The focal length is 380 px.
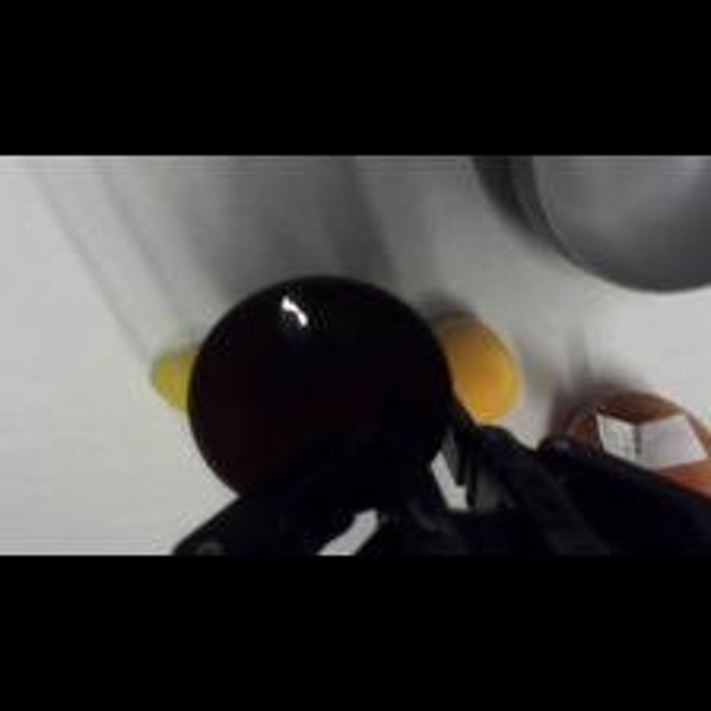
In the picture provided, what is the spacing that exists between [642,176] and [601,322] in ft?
0.307

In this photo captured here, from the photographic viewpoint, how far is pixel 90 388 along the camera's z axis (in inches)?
10.16

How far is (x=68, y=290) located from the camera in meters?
0.237

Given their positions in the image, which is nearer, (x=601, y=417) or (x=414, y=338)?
(x=414, y=338)

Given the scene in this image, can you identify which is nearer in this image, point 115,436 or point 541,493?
point 541,493

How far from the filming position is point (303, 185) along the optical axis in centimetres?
22.8

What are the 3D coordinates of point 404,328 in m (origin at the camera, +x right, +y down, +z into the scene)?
(0.016, -0.011, 0.130)

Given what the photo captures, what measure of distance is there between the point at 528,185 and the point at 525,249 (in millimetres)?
73

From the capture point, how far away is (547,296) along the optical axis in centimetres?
26.3

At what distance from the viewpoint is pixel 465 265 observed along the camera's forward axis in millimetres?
251

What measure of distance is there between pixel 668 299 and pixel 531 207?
15.5cm

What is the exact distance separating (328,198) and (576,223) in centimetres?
15.2

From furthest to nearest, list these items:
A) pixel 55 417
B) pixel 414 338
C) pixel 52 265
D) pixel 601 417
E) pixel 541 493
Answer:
pixel 55 417, pixel 52 265, pixel 601 417, pixel 414 338, pixel 541 493

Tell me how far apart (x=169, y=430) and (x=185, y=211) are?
0.488 feet

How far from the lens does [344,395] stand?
134 millimetres

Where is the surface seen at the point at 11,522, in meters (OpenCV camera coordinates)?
(-0.257, 0.121, 0.286)

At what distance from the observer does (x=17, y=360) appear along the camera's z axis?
24.8cm

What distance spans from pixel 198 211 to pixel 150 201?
27 mm

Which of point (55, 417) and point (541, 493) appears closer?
point (541, 493)

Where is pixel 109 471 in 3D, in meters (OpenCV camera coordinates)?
(-0.180, 0.081, 0.279)

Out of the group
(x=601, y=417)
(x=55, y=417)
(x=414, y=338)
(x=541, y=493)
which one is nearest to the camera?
(x=541, y=493)

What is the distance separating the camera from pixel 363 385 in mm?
134

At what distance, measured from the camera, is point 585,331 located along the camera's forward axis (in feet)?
0.896
